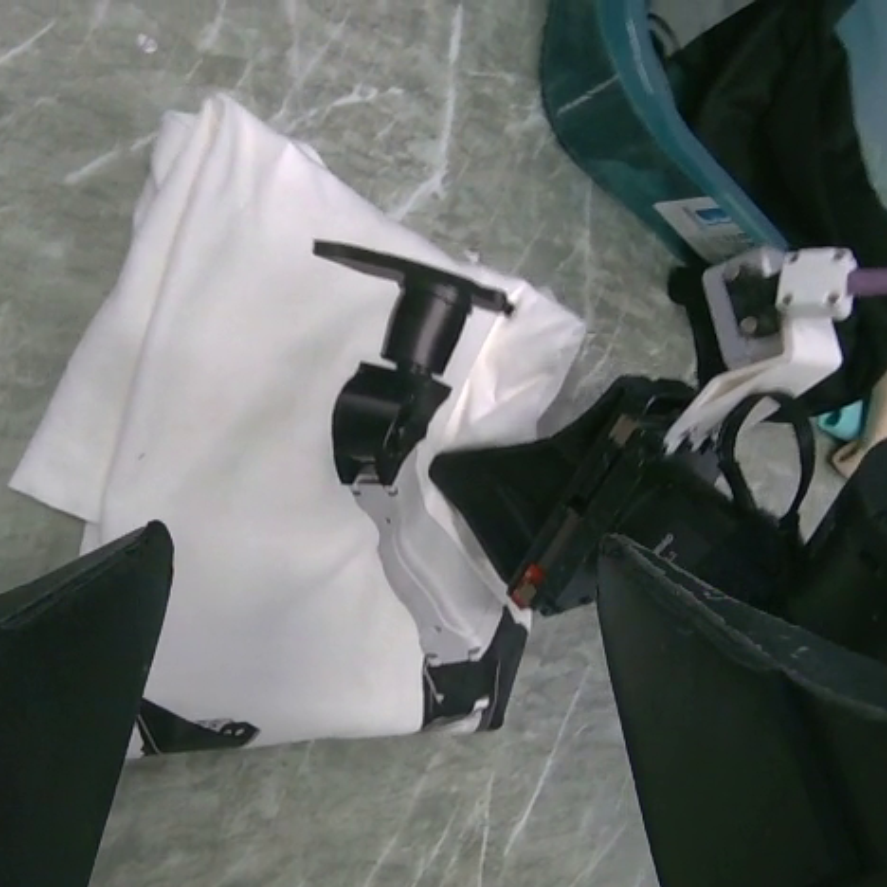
Prompt: Should you shift left or right to be lined up with the teal basket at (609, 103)?
Response: right

Prompt: Estimate the camera's range to the white cloth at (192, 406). Answer in centimeters. A rough figure will do. Leave out the unit.
Response: 28

Prompt: how much further forward from the fingertips to the teal basket
Answer in centimeters. A rough figure will do. Leave out the unit.
Response: 30

Prompt: Should the jaws be shifted right to match up with the white cloth?
Response: No.

